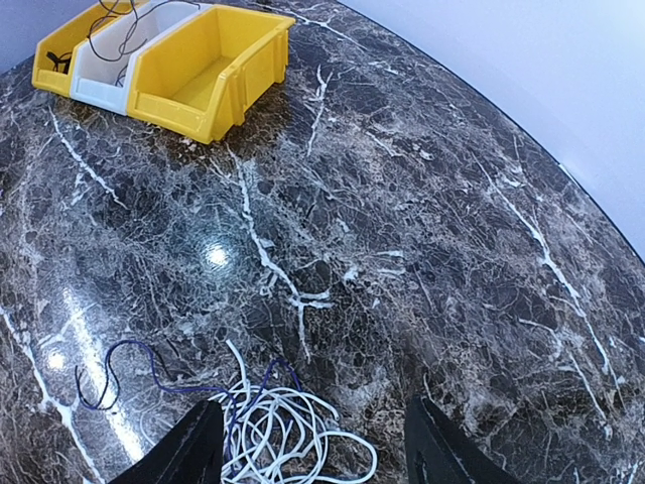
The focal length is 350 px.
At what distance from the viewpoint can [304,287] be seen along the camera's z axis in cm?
27.2

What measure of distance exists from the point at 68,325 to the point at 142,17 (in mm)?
412

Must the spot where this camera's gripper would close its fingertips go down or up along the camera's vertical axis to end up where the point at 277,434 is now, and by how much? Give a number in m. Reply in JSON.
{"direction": "down", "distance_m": 0.083}

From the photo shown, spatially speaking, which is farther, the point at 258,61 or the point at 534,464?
the point at 258,61

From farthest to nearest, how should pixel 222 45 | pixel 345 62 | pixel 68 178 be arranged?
1. pixel 345 62
2. pixel 222 45
3. pixel 68 178

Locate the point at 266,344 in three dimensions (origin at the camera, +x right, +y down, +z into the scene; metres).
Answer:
(-0.035, 0.076, 0.249)

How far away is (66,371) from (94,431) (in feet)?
0.18

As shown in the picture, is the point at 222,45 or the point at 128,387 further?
the point at 222,45

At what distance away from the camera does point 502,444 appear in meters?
0.21

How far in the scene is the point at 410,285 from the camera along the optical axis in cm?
27.7

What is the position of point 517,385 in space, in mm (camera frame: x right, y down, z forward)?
(171, 119, 237)

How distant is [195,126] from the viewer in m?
0.30

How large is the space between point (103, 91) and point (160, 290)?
25.4 centimetres

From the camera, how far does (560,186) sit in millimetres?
346

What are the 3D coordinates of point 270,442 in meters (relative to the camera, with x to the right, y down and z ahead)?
(-0.030, 0.140, 0.214)

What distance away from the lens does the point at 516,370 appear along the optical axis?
244mm

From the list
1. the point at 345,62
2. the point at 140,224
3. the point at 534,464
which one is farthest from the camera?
the point at 345,62

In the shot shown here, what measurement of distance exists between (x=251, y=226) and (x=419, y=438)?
241 mm

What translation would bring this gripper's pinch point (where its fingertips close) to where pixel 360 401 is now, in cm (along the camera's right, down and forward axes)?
(3.4, 6.3, 13.8)

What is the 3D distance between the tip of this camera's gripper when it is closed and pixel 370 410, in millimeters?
157

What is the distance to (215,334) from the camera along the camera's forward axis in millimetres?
250

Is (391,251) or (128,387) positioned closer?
(128,387)

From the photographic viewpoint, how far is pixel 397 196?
0.32 metres

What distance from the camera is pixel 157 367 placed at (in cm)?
23.4

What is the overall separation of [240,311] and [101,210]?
17.9 centimetres

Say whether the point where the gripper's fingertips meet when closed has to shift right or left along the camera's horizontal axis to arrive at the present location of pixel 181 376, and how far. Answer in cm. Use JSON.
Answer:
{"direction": "left", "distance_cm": 9.8}

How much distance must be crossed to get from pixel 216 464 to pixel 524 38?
0.52m
